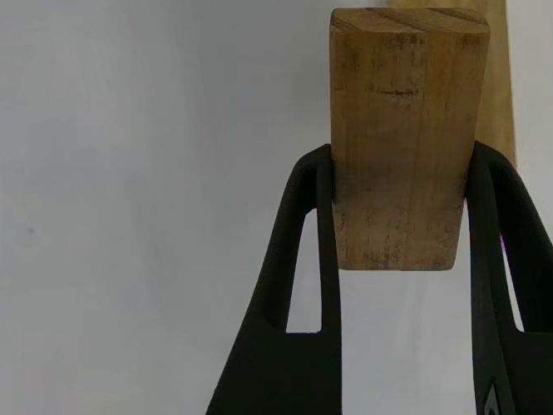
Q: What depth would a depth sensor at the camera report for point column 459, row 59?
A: around 10.6 centimeters
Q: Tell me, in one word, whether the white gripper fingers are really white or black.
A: Black
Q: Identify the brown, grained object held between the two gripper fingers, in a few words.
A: A wooden block
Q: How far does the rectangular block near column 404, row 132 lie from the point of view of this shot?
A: around 11.7 centimeters
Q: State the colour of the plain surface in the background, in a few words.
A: White or light grey
